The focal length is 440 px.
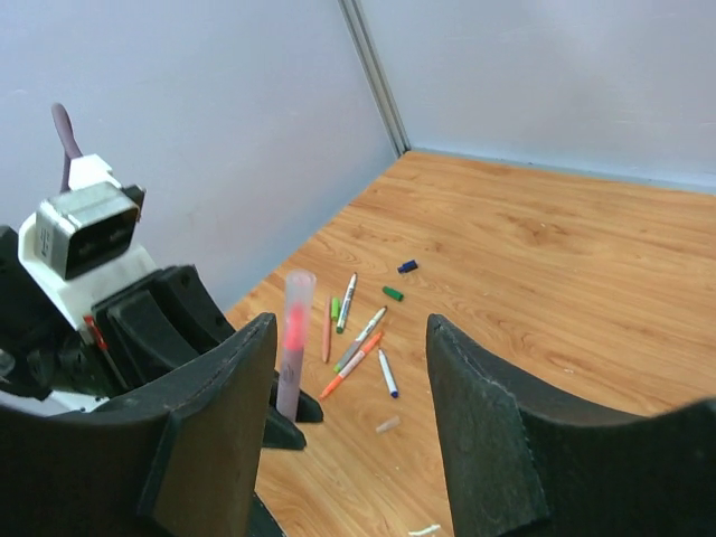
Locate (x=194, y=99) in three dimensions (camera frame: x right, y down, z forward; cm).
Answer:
(-28.3, -29.3, 76.0)

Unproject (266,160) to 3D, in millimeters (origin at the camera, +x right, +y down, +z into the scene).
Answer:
(-179, -214, 883)

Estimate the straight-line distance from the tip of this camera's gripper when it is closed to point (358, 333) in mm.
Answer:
537

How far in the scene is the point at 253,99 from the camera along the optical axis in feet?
2.715

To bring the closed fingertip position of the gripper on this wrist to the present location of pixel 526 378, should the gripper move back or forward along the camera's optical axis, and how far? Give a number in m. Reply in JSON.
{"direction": "back", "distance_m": 0.058}

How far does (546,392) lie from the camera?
0.083 metres

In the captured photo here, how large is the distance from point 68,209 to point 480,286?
0.557m

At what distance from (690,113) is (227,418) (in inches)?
28.91

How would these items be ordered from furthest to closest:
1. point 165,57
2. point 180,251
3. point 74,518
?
point 180,251, point 165,57, point 74,518

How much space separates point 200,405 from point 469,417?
0.179 feet

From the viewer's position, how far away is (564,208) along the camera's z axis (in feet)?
2.314

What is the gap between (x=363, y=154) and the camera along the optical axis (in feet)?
3.397

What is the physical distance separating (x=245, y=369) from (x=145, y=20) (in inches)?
30.23

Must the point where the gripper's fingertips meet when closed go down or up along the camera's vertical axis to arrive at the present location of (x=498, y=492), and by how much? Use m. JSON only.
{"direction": "down", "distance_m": 0.019}

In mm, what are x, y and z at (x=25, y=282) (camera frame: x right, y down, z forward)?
(-195, 10, 255)

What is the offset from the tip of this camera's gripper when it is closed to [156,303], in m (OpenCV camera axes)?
(-0.102, 0.001, 0.087)

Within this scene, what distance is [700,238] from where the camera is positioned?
22.29 inches

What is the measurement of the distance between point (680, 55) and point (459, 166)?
0.415 metres

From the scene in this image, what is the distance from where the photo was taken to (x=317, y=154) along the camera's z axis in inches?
37.58

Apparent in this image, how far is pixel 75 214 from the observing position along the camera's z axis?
20.3 centimetres

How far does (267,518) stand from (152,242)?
1.676 feet

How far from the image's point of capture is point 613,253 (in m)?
0.603

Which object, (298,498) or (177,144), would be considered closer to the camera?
(298,498)

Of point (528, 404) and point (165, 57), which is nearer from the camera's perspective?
point (528, 404)

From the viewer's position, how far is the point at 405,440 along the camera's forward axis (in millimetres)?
524

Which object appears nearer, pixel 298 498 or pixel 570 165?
pixel 298 498

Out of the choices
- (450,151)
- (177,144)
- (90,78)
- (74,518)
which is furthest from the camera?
(450,151)
